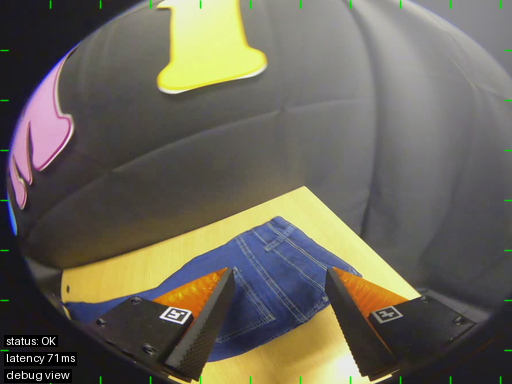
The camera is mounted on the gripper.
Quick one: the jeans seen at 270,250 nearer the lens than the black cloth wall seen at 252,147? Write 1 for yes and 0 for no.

1

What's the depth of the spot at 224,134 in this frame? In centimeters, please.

23.5 cm

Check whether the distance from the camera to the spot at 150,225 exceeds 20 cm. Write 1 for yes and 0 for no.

1

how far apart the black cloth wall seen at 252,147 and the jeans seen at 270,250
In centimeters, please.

16.8 cm

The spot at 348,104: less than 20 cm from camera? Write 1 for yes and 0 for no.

0

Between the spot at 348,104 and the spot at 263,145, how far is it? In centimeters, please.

17.8 cm

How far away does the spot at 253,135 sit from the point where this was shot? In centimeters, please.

25.2 cm

